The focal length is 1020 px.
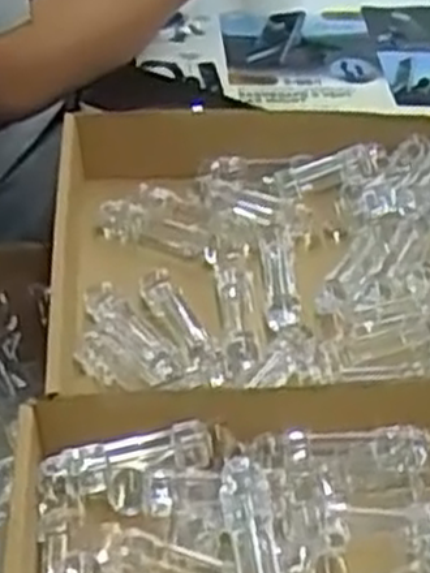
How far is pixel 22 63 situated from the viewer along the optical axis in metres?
0.821

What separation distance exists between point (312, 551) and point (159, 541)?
0.239 feet

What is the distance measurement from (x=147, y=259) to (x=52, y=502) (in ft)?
0.703

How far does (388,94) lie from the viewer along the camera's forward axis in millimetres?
858

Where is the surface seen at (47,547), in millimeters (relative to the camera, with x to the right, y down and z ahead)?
(-78, 123, 502)

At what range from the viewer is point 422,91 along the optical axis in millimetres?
878

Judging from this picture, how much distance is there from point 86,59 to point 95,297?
0.299 m

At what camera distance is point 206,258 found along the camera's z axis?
0.676 m

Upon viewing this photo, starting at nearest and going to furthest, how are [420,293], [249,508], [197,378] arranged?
1. [249,508]
2. [197,378]
3. [420,293]

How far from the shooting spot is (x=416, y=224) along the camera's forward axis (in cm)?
69.0

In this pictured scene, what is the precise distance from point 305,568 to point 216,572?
1.64 inches

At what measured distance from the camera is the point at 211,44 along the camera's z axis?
0.912 metres

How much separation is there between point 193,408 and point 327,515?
86 mm

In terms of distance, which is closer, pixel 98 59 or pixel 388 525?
pixel 388 525

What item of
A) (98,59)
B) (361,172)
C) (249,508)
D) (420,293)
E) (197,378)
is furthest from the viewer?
(98,59)

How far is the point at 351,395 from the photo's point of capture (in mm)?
529

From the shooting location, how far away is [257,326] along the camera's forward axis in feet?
2.015

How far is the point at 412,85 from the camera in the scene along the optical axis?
35.23 inches

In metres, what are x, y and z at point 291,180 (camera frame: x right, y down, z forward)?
(0.054, -0.076, 0.723)

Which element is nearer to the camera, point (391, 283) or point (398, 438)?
point (398, 438)

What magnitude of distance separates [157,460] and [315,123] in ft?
1.095

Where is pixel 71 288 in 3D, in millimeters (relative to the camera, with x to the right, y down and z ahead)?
(-83, 1, 609)
